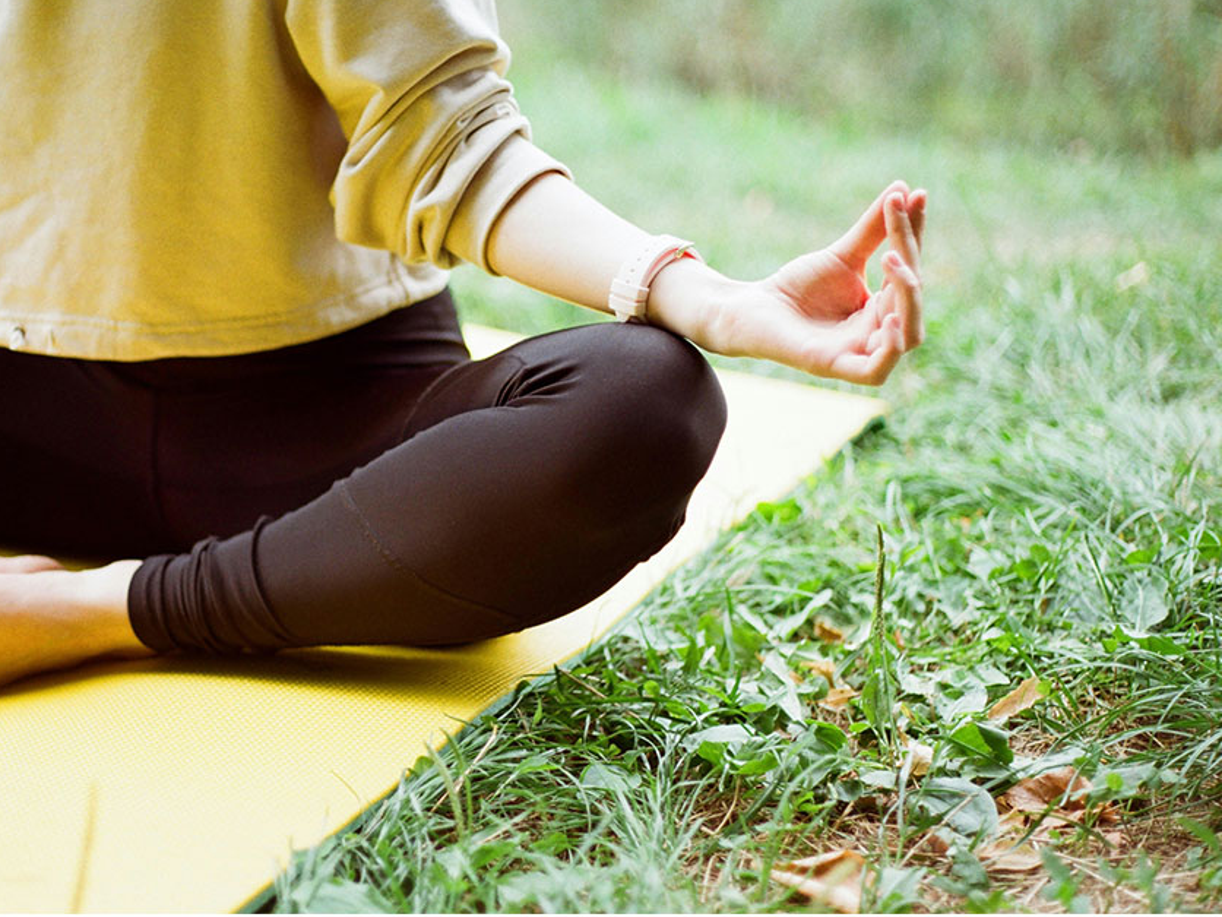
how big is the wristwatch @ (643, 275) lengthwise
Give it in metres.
0.066
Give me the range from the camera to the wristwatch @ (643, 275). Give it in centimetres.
141.6
